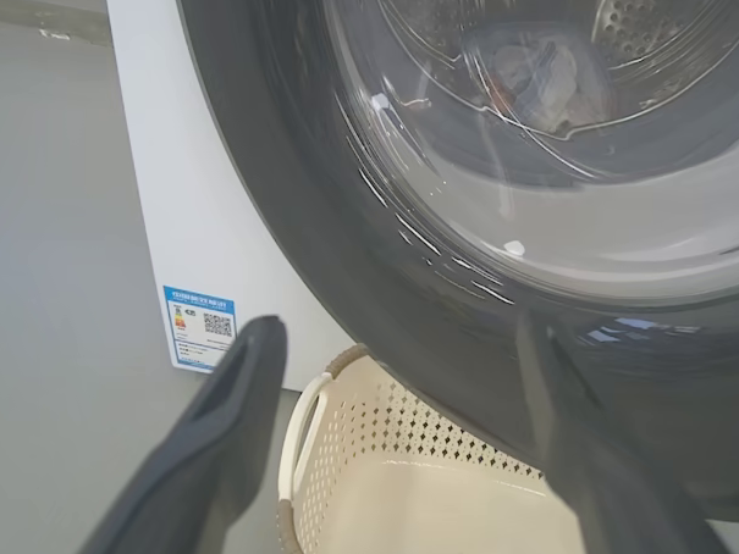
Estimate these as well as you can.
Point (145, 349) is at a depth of 27.3 in.
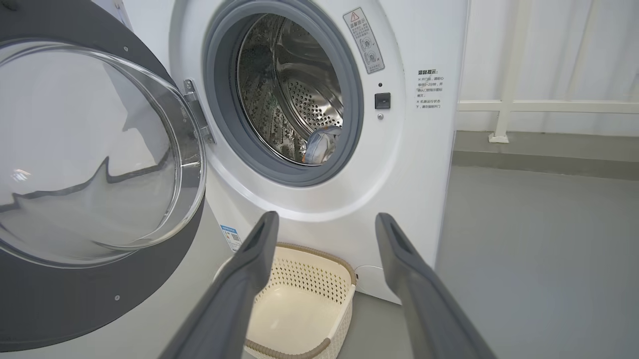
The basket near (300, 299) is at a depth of 24.0 in.
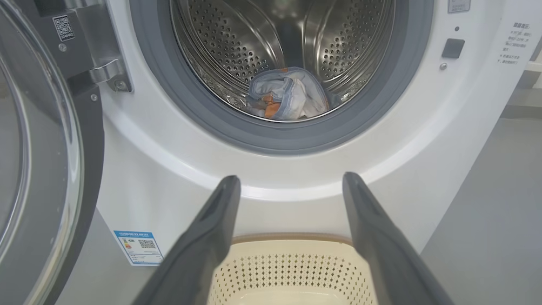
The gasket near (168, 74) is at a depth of 12.5 in.
